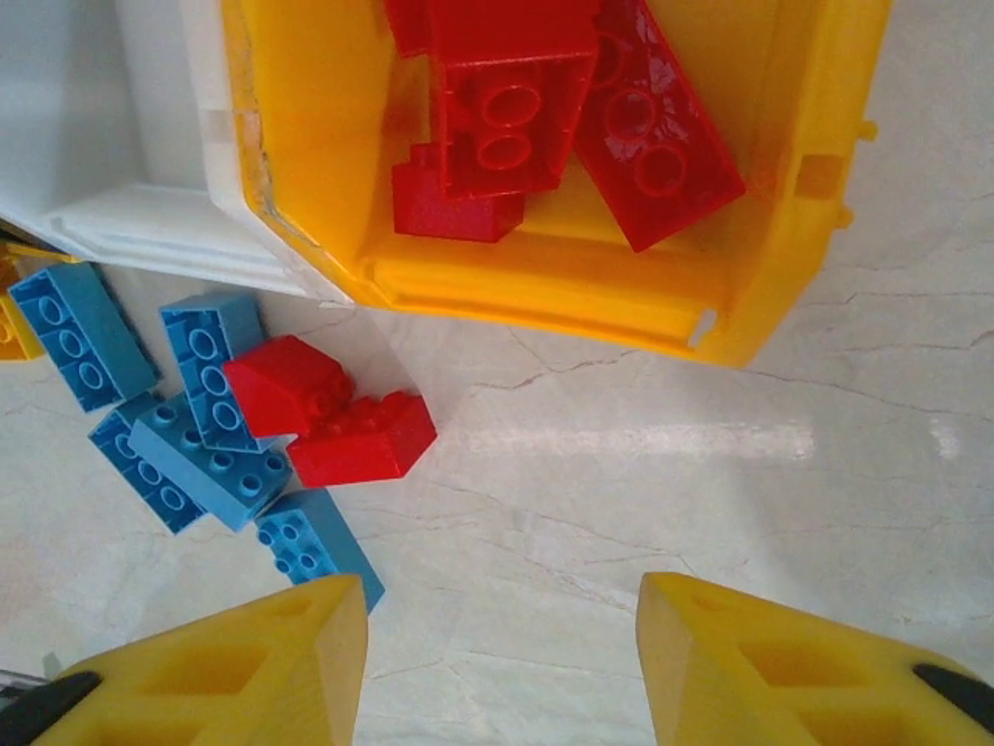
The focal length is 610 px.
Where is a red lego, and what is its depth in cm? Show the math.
Location: (657, 159)
Edge pixels: (578, 151), (691, 87)
Apparent size = sqrt((691 - 578)**2 + (151 - 87)**2) = 130 px
Physical size ~ 3.0 cm
Distance = focal length * physical size / apparent size = 610 * 3.0 / 130 = 14.1 cm
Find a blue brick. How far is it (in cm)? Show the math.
Location: (67, 303)
Edge pixels: (46, 269), (124, 398)
Apparent size = sqrt((124 - 46)**2 + (398 - 269)**2) = 151 px
Physical size ~ 6.1 cm
Distance = focal length * physical size / apparent size = 610 * 6.1 / 151 = 24.6 cm
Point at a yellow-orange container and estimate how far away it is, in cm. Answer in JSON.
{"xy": [330, 108], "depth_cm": 15.0}
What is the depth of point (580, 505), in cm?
23.9
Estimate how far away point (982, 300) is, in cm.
16.7
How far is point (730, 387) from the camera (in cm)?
20.0
